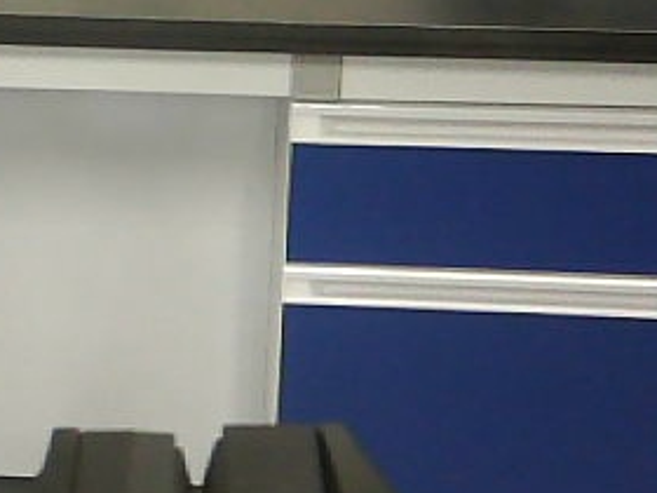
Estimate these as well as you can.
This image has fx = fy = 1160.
- When you look at this picture and think about how far things are from the camera, which would you say is nearer, the spot at column 214, row 240 or the spot at column 573, row 463? Reply in plain English.
- In the comparison between the spot at column 214, row 240 and the spot at column 573, row 463, the closer to the camera is the spot at column 573, row 463.
- Is the spot at column 64, row 421 more in the foreground than the spot at column 622, row 449?
- no
- What distance is the spot at column 493, row 409 from the camera at? Reply in plain English.
- The spot at column 493, row 409 lies at roughly 1.04 metres from the camera.
- From the camera, how far is the spot at column 242, row 407? Reply in plain English.
- The picture puts the spot at column 242, row 407 at a depth of 1.44 metres.
- I want to know how far the spot at column 254, row 325 is from the camera. Reply in plain English.
- From the viewpoint of this photo, the spot at column 254, row 325 is 1.39 metres away.
- How far is the spot at column 64, row 421 away from the spot at column 622, row 449? Reply in plain English.
- The distance separating the spot at column 64, row 421 and the spot at column 622, row 449 is roughly 0.71 metres.
